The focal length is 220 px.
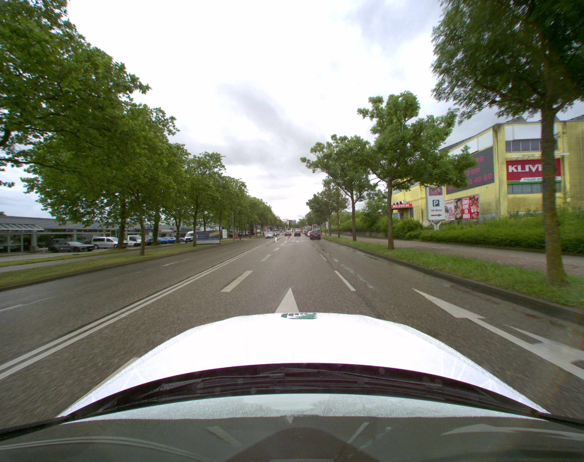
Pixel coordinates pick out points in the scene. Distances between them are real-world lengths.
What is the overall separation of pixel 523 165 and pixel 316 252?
2552 centimetres

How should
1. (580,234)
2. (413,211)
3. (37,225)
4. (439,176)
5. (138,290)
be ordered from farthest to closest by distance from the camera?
(413,211) > (37,225) > (439,176) > (580,234) > (138,290)

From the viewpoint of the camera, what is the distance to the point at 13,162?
363 inches

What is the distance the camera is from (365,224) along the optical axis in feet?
119

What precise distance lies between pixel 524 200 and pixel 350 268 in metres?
26.5

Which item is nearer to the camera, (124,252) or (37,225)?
(124,252)

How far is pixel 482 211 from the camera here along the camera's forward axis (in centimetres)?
2564

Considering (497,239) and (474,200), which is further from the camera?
(474,200)

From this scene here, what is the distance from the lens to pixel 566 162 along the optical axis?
2285cm

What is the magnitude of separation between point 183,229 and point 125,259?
2189 inches

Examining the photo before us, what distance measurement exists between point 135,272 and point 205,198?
14901 millimetres

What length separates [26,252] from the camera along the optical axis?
86.6ft

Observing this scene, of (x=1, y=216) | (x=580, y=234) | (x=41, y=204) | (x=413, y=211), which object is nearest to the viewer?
(x=580, y=234)

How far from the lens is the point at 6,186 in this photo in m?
10.6

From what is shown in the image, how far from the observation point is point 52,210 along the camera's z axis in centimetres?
1987

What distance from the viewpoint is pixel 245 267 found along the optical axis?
9267mm

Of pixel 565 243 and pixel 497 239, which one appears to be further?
pixel 497 239

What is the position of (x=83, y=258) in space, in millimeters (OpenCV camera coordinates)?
(-15532, 2088, 15933)

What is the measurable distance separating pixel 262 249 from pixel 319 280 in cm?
1257

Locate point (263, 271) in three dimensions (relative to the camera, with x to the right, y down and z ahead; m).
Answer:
(-1.24, 1.59, 8.38)

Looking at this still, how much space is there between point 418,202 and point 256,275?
131 feet

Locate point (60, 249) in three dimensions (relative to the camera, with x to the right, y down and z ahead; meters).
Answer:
(-29.32, 2.45, 27.24)

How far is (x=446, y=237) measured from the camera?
16.7m
